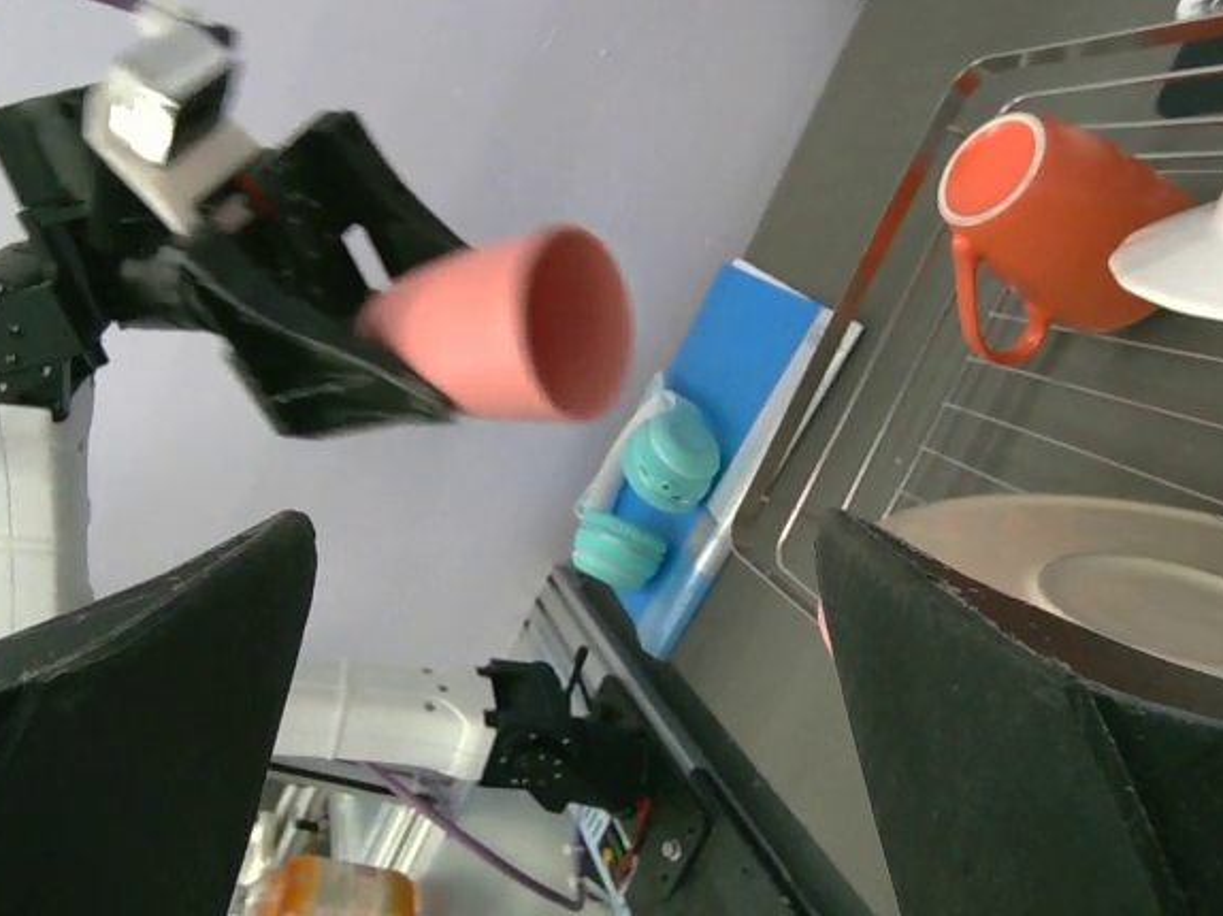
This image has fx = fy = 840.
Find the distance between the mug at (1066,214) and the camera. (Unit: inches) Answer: 14.6 in
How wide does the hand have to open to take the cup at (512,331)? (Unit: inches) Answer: 3.7 in
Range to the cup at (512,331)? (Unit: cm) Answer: 30.3 cm
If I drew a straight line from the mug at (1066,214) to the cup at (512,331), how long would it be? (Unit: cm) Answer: 25.9 cm
